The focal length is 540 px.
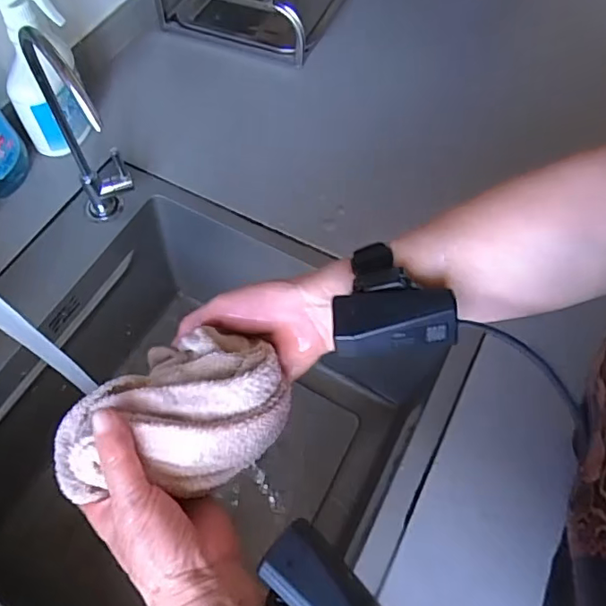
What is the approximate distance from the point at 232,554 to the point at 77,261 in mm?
364

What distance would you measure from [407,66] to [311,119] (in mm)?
265

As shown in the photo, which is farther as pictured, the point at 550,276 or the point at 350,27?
the point at 350,27

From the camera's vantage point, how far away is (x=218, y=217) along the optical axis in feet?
1.898

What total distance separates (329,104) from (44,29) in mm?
834

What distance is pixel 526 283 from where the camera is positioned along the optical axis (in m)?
0.335

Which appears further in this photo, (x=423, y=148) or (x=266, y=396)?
(x=423, y=148)

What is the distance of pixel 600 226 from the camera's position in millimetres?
315

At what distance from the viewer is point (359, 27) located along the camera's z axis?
1.113 m

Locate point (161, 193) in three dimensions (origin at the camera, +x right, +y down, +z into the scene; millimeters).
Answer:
(-161, -124, 591)

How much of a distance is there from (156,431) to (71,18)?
22.59 inches

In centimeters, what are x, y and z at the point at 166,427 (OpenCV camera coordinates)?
(-8.1, 7.2, 31.4)

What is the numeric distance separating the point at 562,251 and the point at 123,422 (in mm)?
269

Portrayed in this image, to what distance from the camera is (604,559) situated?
21.1 cm

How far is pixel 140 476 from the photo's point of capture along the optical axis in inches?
12.01

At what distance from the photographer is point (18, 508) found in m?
0.637

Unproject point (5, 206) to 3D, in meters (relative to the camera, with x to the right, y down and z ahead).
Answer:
(-0.342, -0.110, 0.577)

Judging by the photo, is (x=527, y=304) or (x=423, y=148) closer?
(x=527, y=304)

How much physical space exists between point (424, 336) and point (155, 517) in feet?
0.589

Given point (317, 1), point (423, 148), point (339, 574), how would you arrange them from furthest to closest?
1. point (423, 148)
2. point (317, 1)
3. point (339, 574)

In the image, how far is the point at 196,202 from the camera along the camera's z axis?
58.9 centimetres

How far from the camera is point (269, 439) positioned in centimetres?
35.0

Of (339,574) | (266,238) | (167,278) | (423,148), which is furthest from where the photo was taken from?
(423,148)
